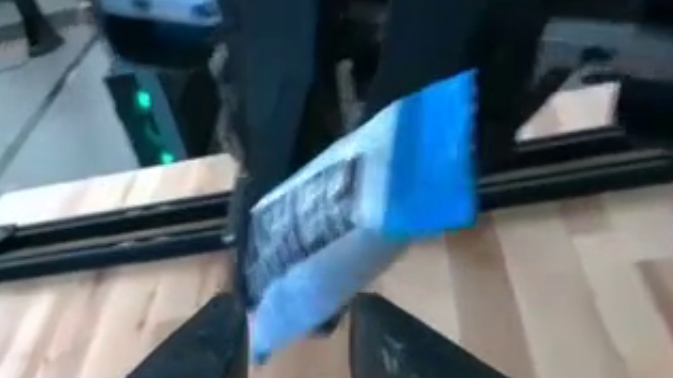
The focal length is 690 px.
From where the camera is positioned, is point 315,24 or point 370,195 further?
point 315,24

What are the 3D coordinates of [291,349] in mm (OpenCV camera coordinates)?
(-36, 126, 540)

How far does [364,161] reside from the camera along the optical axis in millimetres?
112

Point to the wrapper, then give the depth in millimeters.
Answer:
(364,212), 108 millimeters

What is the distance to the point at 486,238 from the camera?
0.608 metres

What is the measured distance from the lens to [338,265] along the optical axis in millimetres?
115

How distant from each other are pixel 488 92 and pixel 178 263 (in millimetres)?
536

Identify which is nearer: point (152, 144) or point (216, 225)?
point (216, 225)

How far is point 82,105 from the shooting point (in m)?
3.506

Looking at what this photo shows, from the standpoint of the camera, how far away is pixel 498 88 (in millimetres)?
169

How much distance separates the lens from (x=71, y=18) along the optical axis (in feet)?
15.703

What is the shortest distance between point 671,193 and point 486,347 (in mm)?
224

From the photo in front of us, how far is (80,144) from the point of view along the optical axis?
122.33 inches

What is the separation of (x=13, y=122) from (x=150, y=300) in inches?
130.30

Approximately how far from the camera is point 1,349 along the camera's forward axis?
1.991 ft

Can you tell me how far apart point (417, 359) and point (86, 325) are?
0.591 metres

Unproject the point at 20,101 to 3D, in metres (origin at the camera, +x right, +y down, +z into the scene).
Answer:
(-1.810, -0.505, 3.770)

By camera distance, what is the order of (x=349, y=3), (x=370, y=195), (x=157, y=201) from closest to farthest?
(x=370, y=195) → (x=349, y=3) → (x=157, y=201)
